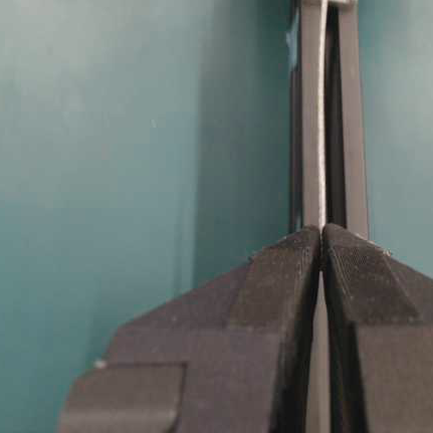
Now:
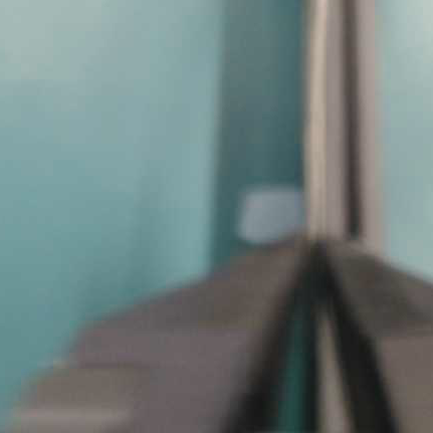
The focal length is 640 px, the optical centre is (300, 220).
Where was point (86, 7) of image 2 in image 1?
[64, 114]
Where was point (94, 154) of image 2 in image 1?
[67, 274]
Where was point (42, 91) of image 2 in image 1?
[14, 208]
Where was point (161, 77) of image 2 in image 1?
[141, 186]
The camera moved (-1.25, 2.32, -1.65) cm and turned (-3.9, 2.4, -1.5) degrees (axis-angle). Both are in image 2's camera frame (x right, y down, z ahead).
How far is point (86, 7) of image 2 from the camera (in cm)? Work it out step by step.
Match in image 1: (64, 114)
Lens distortion: small
With the camera's turn undone = (64, 114) rotated by (3.9, -2.4, 1.5) degrees = (33, 60)
Disparity in x = 33 - 86 = -53 px
Pixels from centre = 33 - 300 = -267 px
Depth = (focal length · move right - pixels from centre · move ahead) / disparity = (640 · (-1.25) - (-267) · (-1.65)) / (-53) = (-800 - 440.55) / (-53) = -1240.55 / (-53) = 23.4 cm
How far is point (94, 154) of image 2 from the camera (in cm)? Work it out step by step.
Match in image 1: (67, 274)
Lens distortion: small
With the camera's turn undone = (67, 274) rotated by (3.9, -2.4, 1.5) degrees = (36, 224)
Disparity in y = 224 - 154 = 70 px
Pixels from centre = 224 - 220 = 4 px
Depth = (focal length · move down - pixels from centre · move ahead) / disparity = (640 · 2.32 - 4 · (-1.65)) / 70 = (1484.8 - (-6.6)) / 70 = 1491.4 / 70 = 21.3 cm
